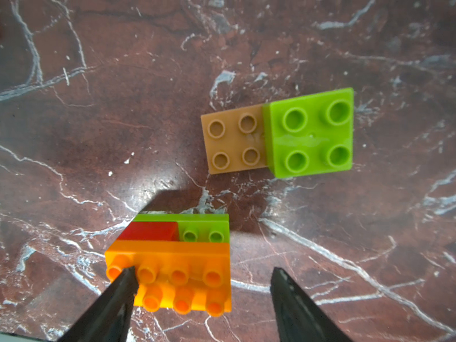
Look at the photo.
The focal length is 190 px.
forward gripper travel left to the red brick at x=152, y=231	2.2 centimeters
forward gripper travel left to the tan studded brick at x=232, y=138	3.7 centimeters
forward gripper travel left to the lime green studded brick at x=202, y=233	2.7 centimeters
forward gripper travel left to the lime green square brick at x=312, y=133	1.6 centimeters
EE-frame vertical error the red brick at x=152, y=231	up: 0.7 centimeters
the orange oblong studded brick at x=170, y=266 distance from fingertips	1.7 centimeters
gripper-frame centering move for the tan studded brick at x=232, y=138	right: 1.5 centimeters, then up: 5.4 centimeters
